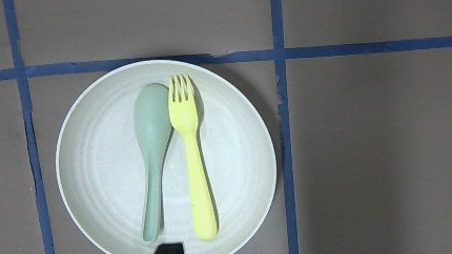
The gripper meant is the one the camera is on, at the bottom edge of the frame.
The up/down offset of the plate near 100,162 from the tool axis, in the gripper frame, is 2.0 inches down.
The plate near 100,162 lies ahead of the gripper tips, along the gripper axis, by 11.5 inches.
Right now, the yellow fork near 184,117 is 11.9 inches from the gripper tips.
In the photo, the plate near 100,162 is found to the left of the gripper.
